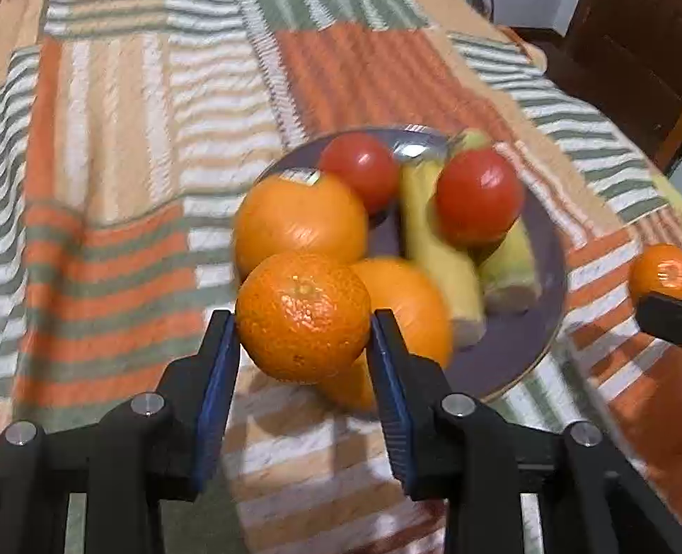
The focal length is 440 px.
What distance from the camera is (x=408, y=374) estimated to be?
0.093 metres

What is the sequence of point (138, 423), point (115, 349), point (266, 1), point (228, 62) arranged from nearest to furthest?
point (138, 423) → point (115, 349) → point (228, 62) → point (266, 1)

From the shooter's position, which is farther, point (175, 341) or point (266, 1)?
point (266, 1)

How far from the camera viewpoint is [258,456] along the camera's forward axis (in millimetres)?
182

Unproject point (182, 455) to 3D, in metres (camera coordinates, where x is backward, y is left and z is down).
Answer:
(-0.069, 0.027, 0.032)

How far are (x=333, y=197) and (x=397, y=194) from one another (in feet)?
0.196

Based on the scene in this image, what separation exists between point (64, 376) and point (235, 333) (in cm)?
14.1

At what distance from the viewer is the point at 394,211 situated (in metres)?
0.266

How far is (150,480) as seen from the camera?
2.43 inches

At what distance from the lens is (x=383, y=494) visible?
17.5cm

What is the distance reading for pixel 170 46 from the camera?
0.317 m

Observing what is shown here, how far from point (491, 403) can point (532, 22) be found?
2197mm

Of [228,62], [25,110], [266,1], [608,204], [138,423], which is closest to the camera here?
[138,423]

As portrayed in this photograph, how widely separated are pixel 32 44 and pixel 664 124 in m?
2.185

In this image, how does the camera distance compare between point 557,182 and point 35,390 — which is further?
point 557,182

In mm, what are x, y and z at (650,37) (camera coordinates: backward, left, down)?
(-1355, -1425, -979)

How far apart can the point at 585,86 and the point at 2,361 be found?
222.5 centimetres

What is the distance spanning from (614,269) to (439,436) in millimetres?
256

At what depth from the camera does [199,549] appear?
0.153 m

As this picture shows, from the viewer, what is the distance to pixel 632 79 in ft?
5.072

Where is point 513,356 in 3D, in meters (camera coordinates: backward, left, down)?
(-0.211, -0.089, 0.043)

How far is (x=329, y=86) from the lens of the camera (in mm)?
322

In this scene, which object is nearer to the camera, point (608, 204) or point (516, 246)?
point (516, 246)
